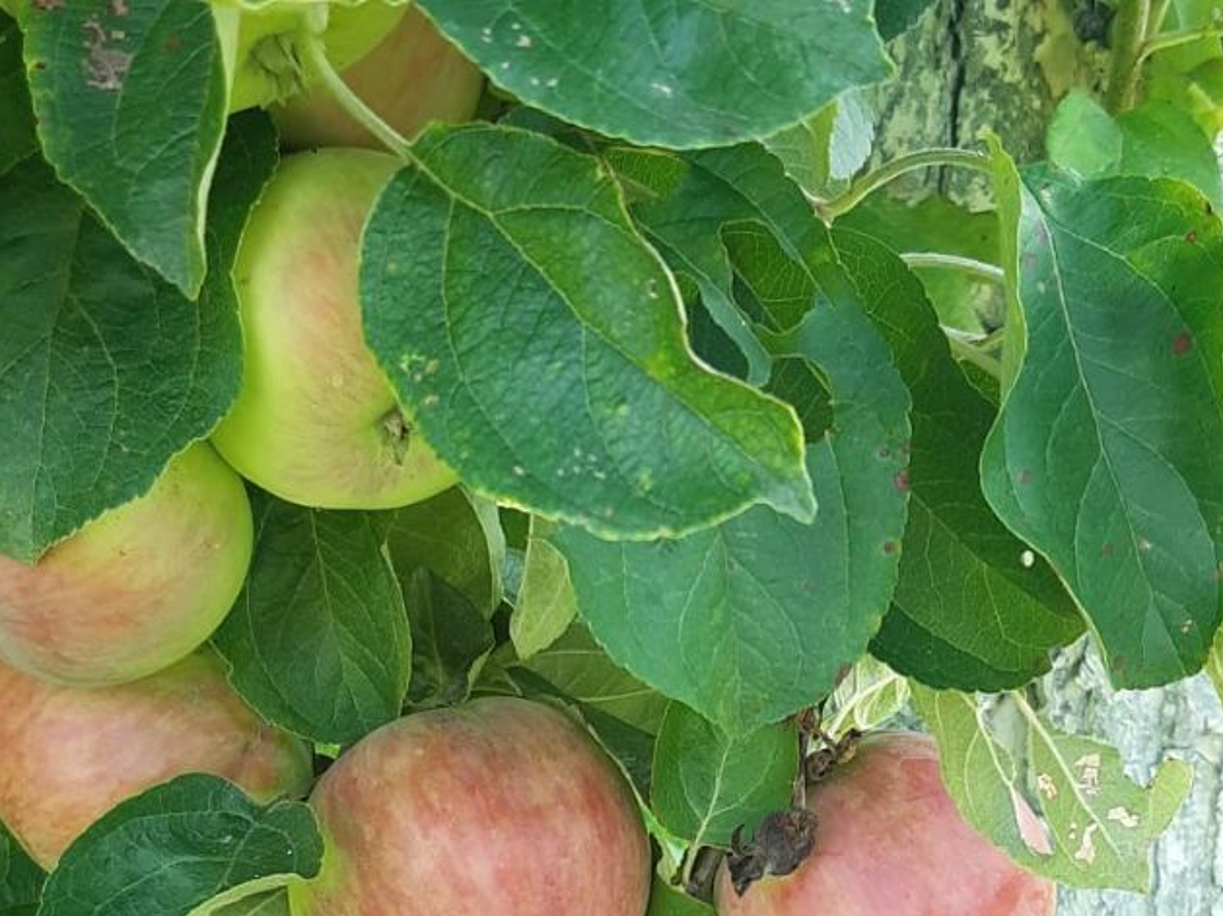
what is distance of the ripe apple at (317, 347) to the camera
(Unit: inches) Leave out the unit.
18.3
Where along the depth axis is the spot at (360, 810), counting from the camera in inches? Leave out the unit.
21.9
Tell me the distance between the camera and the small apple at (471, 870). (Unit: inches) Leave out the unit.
21.7
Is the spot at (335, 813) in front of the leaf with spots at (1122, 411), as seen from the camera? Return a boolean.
false
